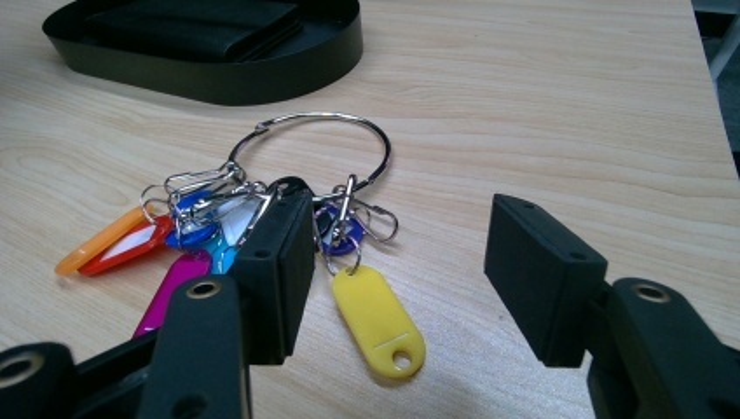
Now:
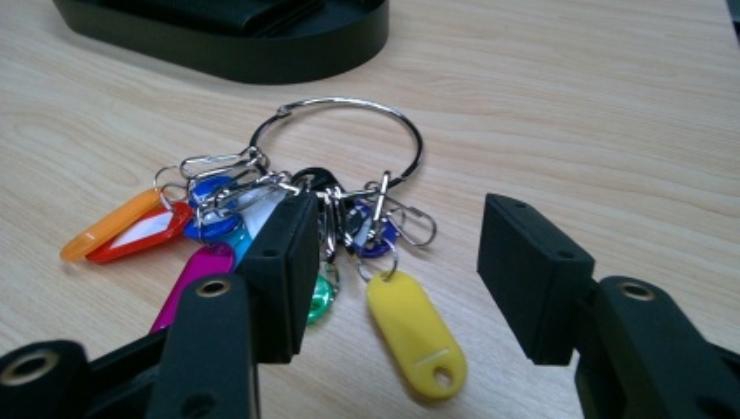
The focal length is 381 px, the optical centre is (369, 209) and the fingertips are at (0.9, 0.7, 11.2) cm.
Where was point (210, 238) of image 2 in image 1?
[190, 245]
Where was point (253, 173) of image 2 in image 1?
[231, 185]
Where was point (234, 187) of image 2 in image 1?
[209, 198]
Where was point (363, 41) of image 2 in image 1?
[339, 58]
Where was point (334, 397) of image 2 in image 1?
[301, 383]
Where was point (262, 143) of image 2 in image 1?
[240, 158]
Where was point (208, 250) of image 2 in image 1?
[188, 257]
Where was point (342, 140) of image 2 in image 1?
[316, 151]
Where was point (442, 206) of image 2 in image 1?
[408, 205]
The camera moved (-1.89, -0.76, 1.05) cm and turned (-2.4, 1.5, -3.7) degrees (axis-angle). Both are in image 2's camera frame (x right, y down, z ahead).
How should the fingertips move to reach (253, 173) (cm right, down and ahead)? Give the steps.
Match in image 1: (231, 185)
Lens distortion: small
Corrected for the turn = (231, 185) rotated by (2.4, -1.5, 3.7) degrees = (221, 159)
Shift in x = 221 − 253 = -32 px
Pixels from centre = 221 − 369 = -148 px
Depth = (focal length × move right − pixels from centre × move ahead) / shift = (381 × (-1.89) − (-148) × 1.05) / (-32) = (-720.09 − (-155.4)) / (-32) = -564.69 / (-32) = 17.6 cm
Right of the camera = (x − centre x) × depth / focal length = (253 − 369) × 17.6 / 381 = -5.4 cm
Down from the camera = (y − centre y) × depth / focal length = (173 − 209) × 17.6 / 381 = -1.7 cm
Offset = (right, down, depth) − fingertips = (-5.4, -1.7, 17.6) − (0.9, 0.7, 11.2) = (-6.3, -2.4, 6.4) cm
Between the fingers? no
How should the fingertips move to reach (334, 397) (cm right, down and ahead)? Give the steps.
Match in image 1: (301, 383)
Lens distortion: small
Corrected for the turn = (301, 383) rotated by (2.4, -1.5, 3.7) degrees = (281, 360)
Shift in x = 281 − 334 = -53 px
Pixels from centre = 281 − 369 = -88 px
Depth = (focal length × move right − pixels from centre × move ahead) / shift = (381 × (-1.89) − (-88) × 1.05) / (-53) = (-720.09 − (-92.4)) / (-53) = -627.69 / (-53) = 11.8 cm
Right of the camera = (x − centre x) × depth / focal length = (334 − 369) × 11.8 / 381 = -1.1 cm
Down from the camera = (y − centre y) × depth / focal length = (397 − 209) × 11.8 / 381 = 5.8 cm
Offset = (right, down, depth) − fingertips = (-1.1, 5.8, 11.8) − (0.9, 0.7, 11.2) = (-2.0, 5.1, 0.6) cm
Between the fingers? no
